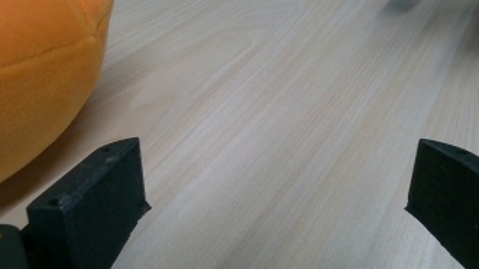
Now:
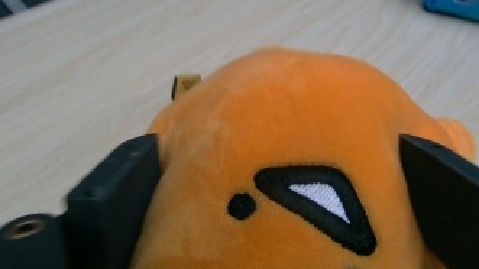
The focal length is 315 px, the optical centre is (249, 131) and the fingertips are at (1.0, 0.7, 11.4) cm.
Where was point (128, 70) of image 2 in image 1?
out of view
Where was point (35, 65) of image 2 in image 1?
out of view
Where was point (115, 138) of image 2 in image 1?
out of view
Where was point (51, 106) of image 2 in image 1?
out of view
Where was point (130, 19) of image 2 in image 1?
out of view
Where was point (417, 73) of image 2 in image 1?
[201, 0]
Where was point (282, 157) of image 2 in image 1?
out of view
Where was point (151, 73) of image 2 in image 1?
out of view
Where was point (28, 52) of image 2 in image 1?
out of view
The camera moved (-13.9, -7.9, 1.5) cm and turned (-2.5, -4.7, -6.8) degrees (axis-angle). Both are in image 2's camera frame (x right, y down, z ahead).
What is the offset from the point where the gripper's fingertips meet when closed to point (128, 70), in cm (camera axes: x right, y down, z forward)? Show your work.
In image 1: out of view, so can't triangulate
Depth ~ 24.4 cm
Right of the camera = (x - centre x) * depth / focal length = (128 - 249) * 24.4 / 315 = -9.4 cm
Down from the camera = (y - centre y) * depth / focal length = (70 - 131) * 24.4 / 315 = -4.7 cm
Offset = (right, down, depth) - fingertips = (-9.4, -4.7, 24.4) - (1.0, 0.7, 11.4) = (-10.4, -5.4, 13.0) cm
Between the fingers? no
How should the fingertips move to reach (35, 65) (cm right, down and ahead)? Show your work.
In image 1: out of view, so can't triangulate
Depth ~ 24.5 cm
Right of the camera ~ -16.8 cm
Down from the camera ~ -5.2 cm
Offset = (right, down, depth) - fingertips = (-16.8, -5.2, 24.5) - (1.0, 0.7, 11.4) = (-17.8, -5.9, 13.1) cm
Between the fingers? no
